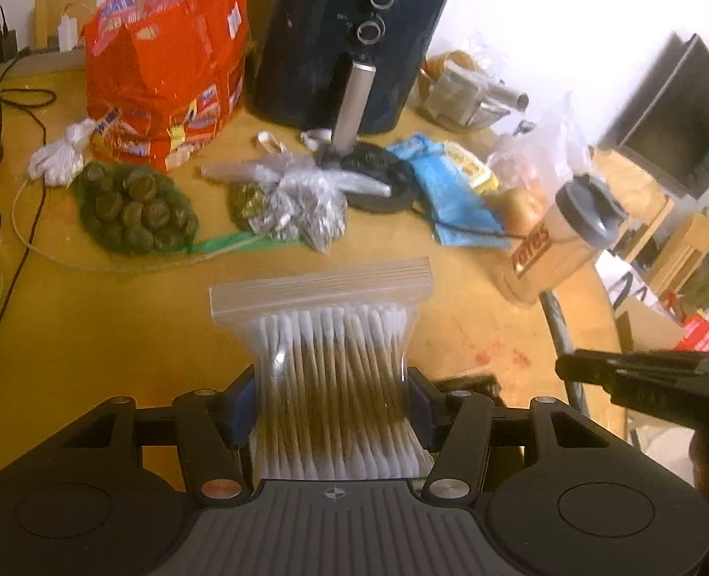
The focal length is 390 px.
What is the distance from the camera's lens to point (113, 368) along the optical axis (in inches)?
11.31

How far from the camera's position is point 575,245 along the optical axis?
0.386m

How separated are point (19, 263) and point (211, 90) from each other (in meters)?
0.288

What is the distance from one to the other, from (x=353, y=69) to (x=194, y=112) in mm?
201

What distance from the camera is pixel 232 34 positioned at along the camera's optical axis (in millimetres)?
352

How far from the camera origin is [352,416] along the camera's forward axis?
12.9cm

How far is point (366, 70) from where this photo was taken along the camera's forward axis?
0.430 m

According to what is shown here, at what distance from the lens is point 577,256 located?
397 millimetres

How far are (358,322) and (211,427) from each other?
7.2 centimetres

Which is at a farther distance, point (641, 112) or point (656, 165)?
point (656, 165)

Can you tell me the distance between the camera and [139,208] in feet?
1.102

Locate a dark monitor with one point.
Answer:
(680, 122)

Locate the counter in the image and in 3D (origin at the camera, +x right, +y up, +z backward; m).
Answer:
[78, 335], at (-0.253, -0.044, -0.288)

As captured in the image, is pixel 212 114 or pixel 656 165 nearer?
pixel 212 114

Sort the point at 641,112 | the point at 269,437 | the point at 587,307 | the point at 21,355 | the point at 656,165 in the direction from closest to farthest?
1. the point at 269,437
2. the point at 21,355
3. the point at 587,307
4. the point at 641,112
5. the point at 656,165

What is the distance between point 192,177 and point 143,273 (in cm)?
15.2

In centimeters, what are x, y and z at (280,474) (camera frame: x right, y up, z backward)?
(-2.4, -6.2, -11.6)

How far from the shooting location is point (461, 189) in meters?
0.521

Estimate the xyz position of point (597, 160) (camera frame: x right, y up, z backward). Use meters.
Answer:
(0.505, 0.260, -0.654)
